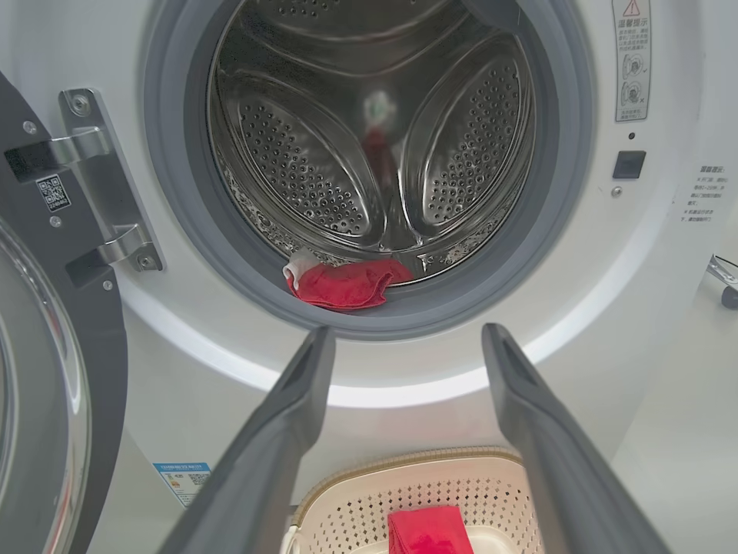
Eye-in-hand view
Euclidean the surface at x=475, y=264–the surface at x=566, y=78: 152 mm.
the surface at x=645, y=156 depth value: 266 mm.
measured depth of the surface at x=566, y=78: 247 mm.
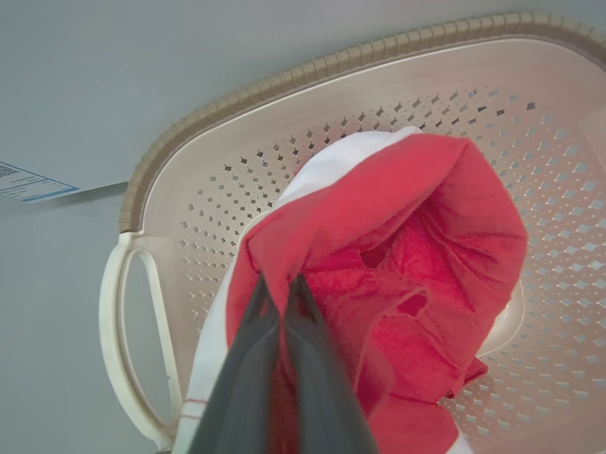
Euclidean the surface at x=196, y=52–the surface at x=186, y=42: 8 mm.
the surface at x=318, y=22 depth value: 167 mm.
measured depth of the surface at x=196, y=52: 160 mm.
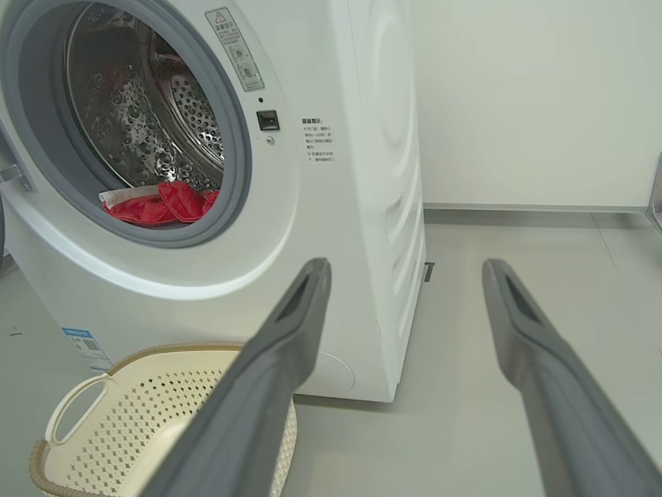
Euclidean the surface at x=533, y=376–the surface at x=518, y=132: 952 mm.
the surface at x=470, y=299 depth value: 801 mm.
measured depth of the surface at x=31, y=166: 566 mm.
